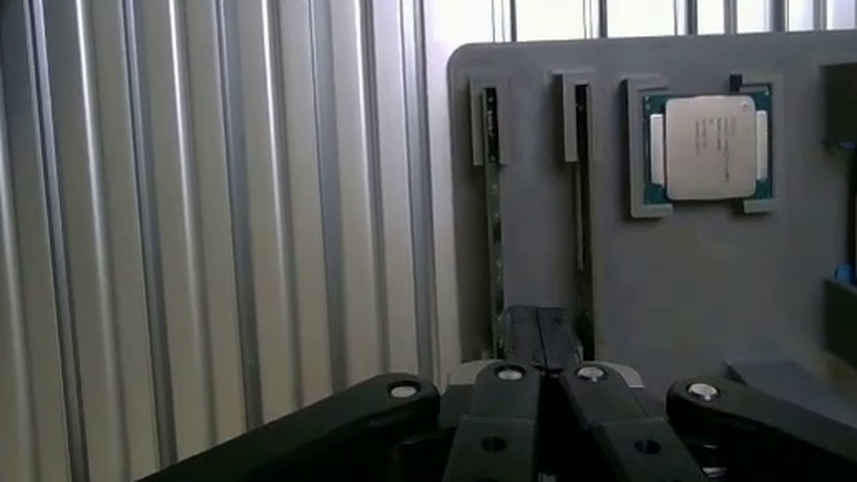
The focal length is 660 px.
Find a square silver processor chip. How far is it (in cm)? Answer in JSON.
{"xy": [710, 130], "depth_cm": 26.7}
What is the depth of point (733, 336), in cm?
28.8
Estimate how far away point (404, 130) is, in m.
0.287
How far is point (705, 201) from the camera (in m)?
0.284
